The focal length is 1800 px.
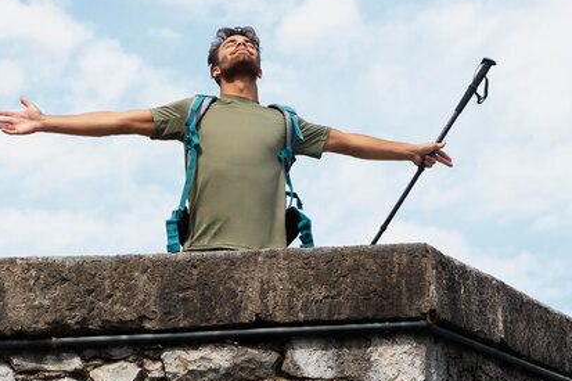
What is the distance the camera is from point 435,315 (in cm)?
601

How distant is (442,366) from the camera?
613 centimetres

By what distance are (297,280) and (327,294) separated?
116mm

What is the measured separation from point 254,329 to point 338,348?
0.30 meters

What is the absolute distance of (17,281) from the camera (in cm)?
629

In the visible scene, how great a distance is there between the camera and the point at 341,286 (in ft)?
20.0

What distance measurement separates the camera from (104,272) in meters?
6.24

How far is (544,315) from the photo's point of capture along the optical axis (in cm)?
683

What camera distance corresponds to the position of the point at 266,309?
20.1ft

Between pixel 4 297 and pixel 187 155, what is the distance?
953 millimetres

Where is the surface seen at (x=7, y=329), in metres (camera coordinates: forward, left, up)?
(6.27, 0.98, -0.49)

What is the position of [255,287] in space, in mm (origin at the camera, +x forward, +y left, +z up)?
(6135, 104, -331)

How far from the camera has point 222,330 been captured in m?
6.16

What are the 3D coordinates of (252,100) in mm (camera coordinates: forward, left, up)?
(7087, 131, 355)

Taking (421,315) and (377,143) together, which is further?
(377,143)

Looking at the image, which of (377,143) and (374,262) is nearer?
(374,262)

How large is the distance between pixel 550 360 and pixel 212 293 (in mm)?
1468

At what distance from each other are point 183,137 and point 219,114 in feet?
0.55

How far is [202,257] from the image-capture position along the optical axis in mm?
6203

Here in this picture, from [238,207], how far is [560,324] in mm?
1342
